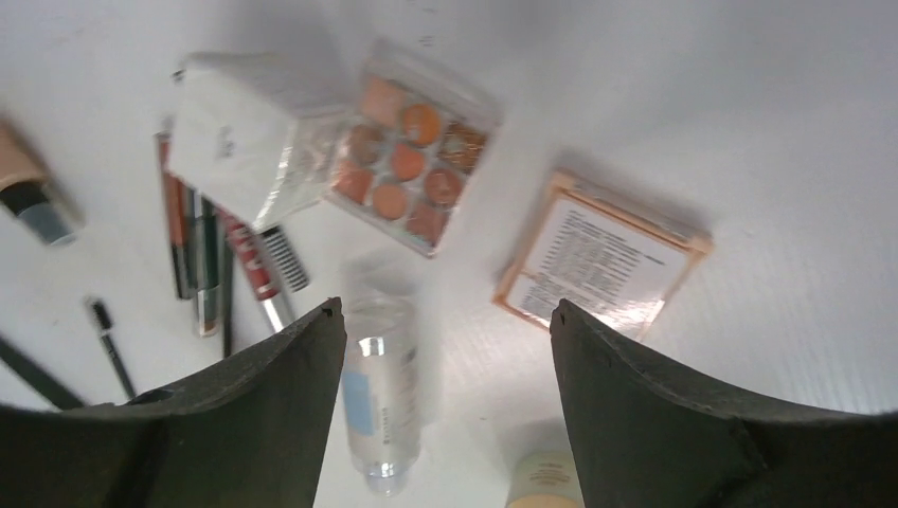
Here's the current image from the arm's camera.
Looking at the picture, what's the actual width of the square peach compact at <419, 131> in millimetres? -> The real width of the square peach compact at <419, 131> is roughly 64 millimeters.
What's the camera depth reading for the square peach compact at <419, 131> in millimetres? -> From the lens, the square peach compact at <419, 131> is about 201 millimeters away.
